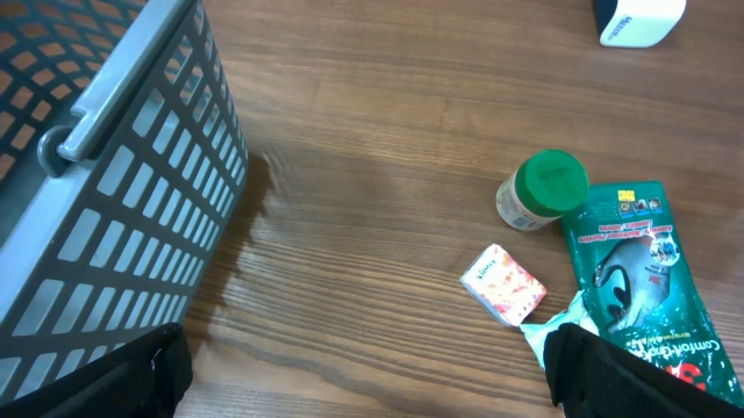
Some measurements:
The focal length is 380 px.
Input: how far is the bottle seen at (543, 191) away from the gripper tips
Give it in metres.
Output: ~0.323 m
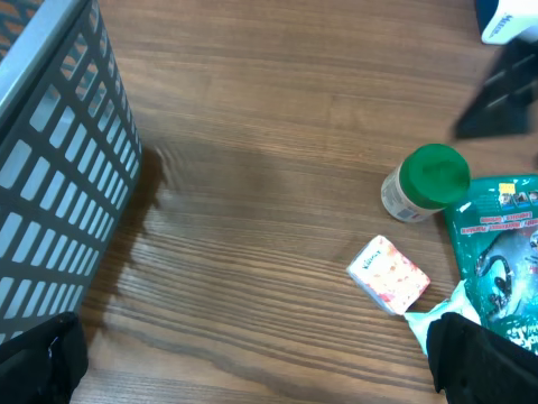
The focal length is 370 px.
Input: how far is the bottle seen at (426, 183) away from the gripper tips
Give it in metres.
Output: ~0.323 m
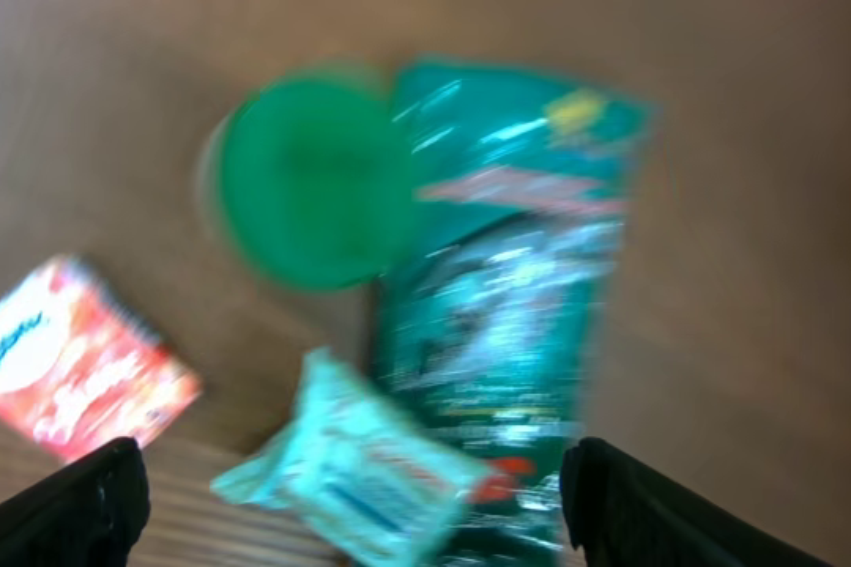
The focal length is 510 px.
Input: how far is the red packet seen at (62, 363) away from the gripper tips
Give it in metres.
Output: ~0.140 m
